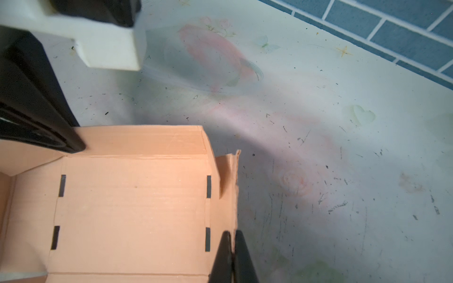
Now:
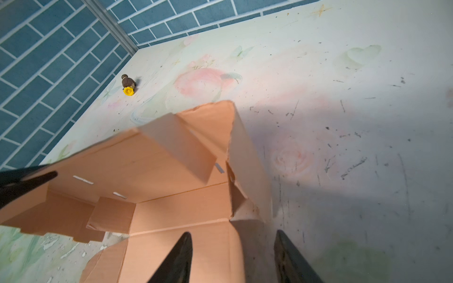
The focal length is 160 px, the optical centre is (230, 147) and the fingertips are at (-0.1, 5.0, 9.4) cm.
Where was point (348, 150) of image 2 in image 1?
[337, 192]
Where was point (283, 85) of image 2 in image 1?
[300, 107]
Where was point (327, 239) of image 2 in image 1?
[309, 257]
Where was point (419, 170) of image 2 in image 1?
[374, 223]
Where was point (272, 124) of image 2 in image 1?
[284, 142]
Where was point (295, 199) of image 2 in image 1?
[291, 219]
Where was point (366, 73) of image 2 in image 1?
[361, 133]
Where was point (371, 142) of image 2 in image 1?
[352, 191]
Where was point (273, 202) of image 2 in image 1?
[273, 216]
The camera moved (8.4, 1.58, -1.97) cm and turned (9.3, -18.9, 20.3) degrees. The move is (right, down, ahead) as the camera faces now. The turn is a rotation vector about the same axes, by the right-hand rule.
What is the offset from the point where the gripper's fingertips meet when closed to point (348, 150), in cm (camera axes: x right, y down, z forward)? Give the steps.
In image 1: (337, 192)
Lens distortion: small
Corrected for the turn = (337, 192) rotated by (-9.3, 18.9, -20.3) degrees = (470, 174)
Disparity in x = 470 - 348 = 122 px
Pixels from centre = 470 - 230 = 240 px
Depth = (focal length × move right - pixels from centre × move ahead) / disparity = (160 × 8.4 - 240 × (-1.97)) / 122 = (1344 - (-472.8)) / 122 = 1816.8 / 122 = 14.9 cm
Right of the camera = (x - centre x) × depth / focal length = (348 - 230) × 14.9 / 160 = 11.0 cm
Down from the camera = (y - centre y) × depth / focal length = (150 - 147) × 14.9 / 160 = 0.3 cm
Offset = (right, down, depth) - fingertips = (11.0, 0.3, 14.9) - (-0.1, 5.0, 9.4) = (11.1, -4.7, 5.5) cm
Is that point where the fingertips would close? no
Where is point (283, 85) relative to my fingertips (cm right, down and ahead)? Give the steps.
In image 1: (300, 107)
Lens distortion: small
Corrected for the turn = (300, 107) rotated by (-9.3, 18.9, -20.3) degrees = (351, 93)
Disparity in x = 351 - 283 = 68 px
Pixels from centre = 351 - 230 = 121 px
Depth = (focal length × move right - pixels from centre × move ahead) / disparity = (160 × 8.4 - 121 × (-1.97)) / 68 = (1344 - (-238.37)) / 68 = 1582.37 / 68 = 23.3 cm
Right of the camera ≈ 7.7 cm
Down from the camera ≈ -8.6 cm
Offset = (right, down, depth) - fingertips = (7.7, -8.6, 23.3) - (-0.1, 5.0, 9.4) = (7.8, -13.6, 13.9) cm
Is that point where the fingertips would close? no
